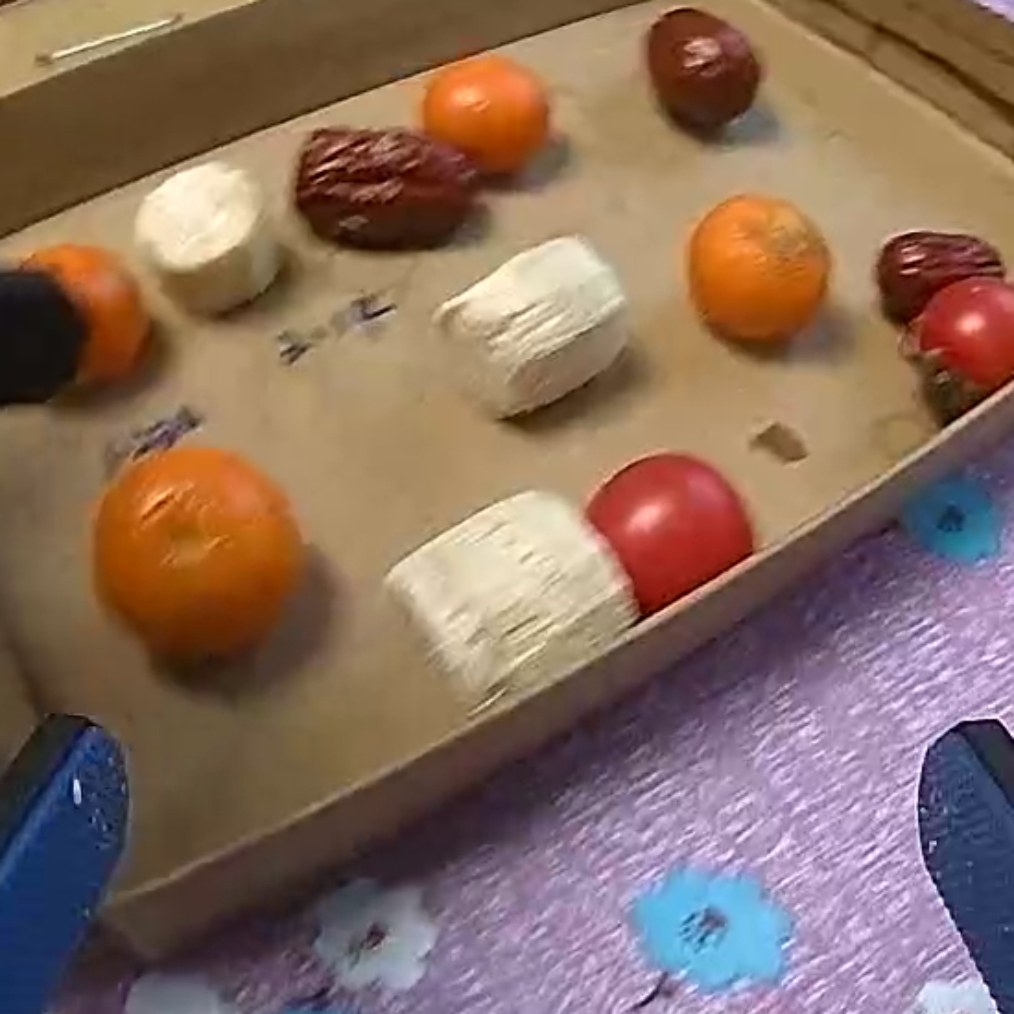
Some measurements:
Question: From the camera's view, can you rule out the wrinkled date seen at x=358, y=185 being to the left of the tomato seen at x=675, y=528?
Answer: no

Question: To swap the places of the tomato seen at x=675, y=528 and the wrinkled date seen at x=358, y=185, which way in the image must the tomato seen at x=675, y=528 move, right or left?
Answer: left

